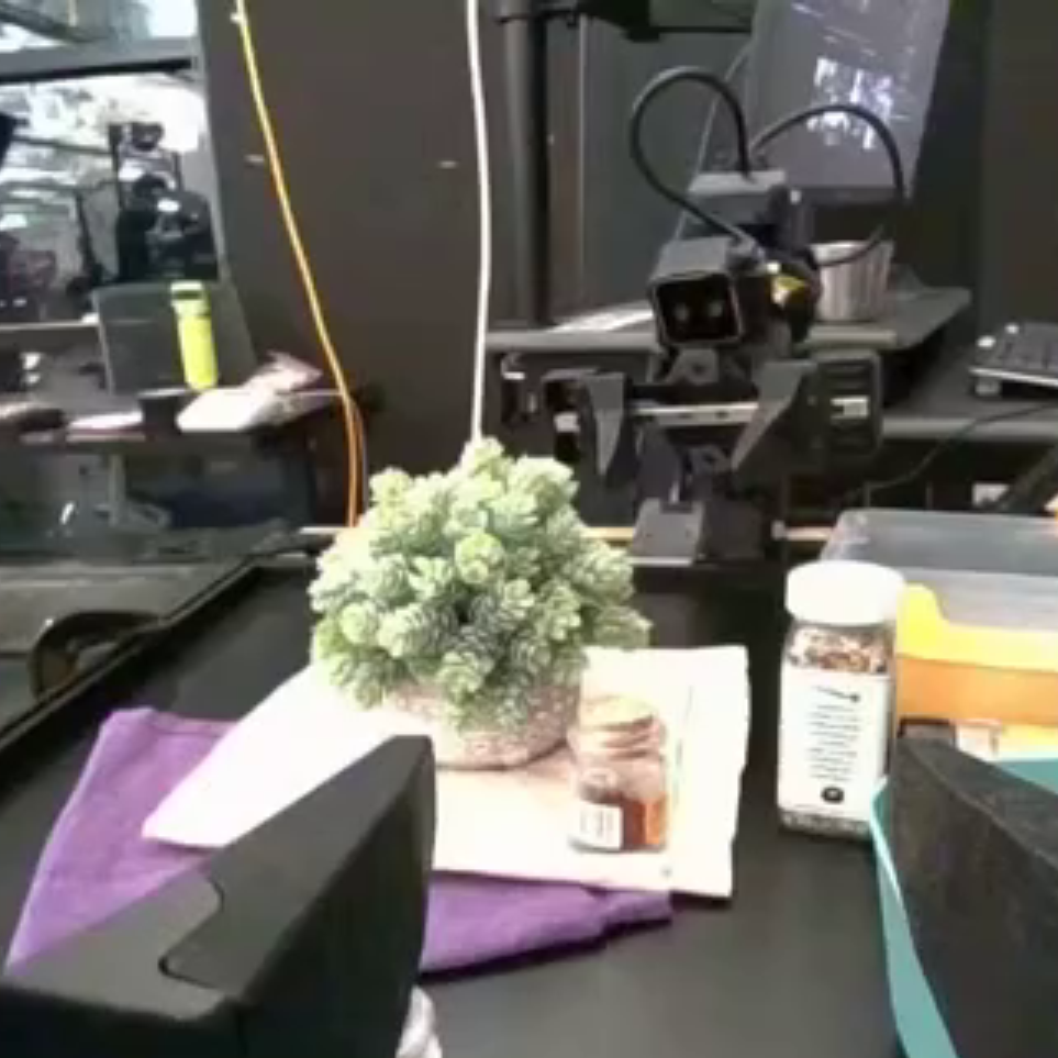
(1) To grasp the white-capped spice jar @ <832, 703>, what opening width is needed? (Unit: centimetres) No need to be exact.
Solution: 4
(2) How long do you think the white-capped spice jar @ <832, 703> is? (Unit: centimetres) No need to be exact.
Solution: 11
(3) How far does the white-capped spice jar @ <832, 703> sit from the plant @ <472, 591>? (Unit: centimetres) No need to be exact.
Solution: 15
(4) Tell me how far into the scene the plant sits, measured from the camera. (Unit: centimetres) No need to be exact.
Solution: 44
